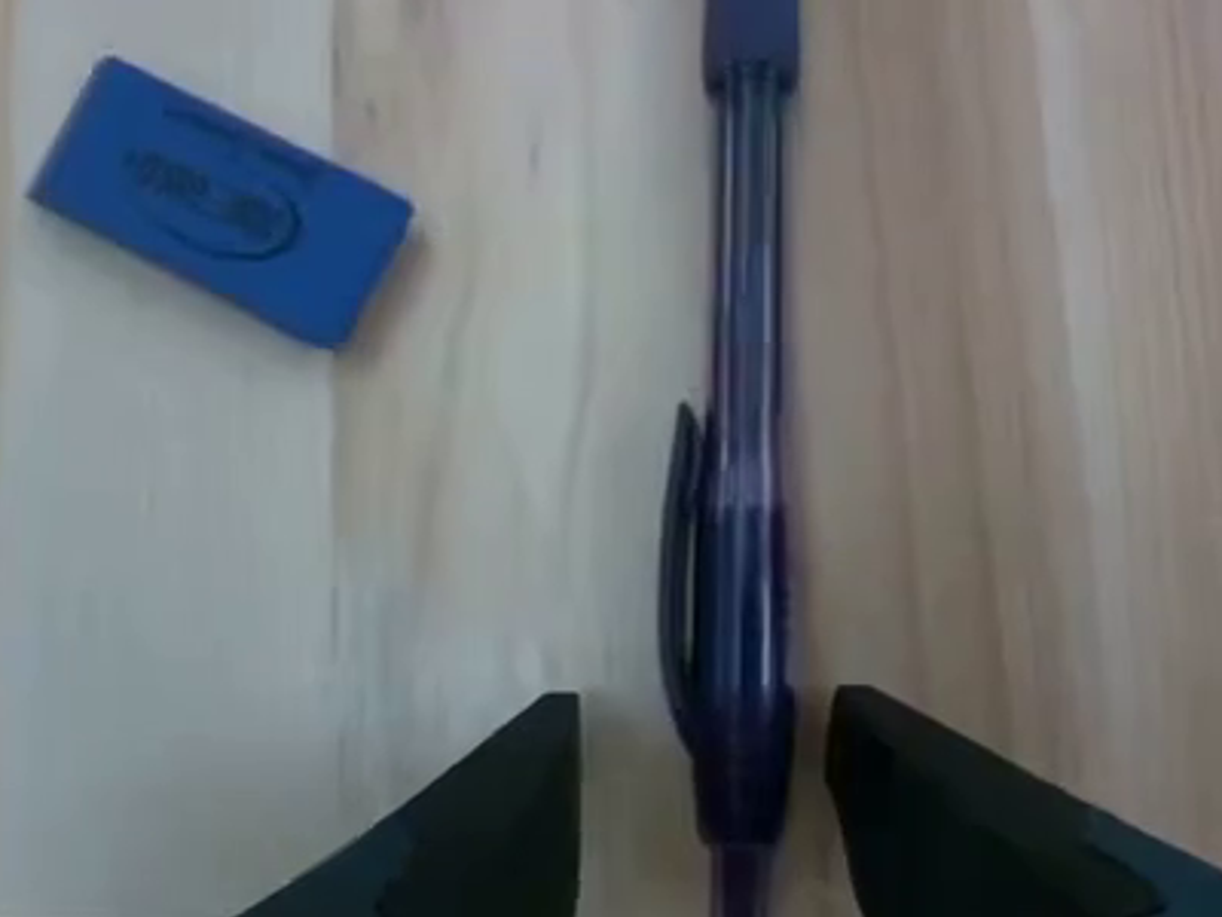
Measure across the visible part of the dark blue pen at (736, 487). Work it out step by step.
True size ≈ 1.3 cm
Edges: (667, 487), (780, 487)
Size in pixels = 780 - 667 = 113 px
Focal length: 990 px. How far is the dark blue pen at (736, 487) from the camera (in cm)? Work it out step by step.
Distance = focal length · true size / size in pixels = 990 · 1.3 / 113 = 11.4 cm
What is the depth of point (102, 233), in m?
0.121
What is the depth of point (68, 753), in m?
0.117
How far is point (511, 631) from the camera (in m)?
0.114
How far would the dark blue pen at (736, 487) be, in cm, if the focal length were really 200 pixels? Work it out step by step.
Distance = focal length · true size / size in pixels = 200 · 1.3 / 113 = 2.3 cm
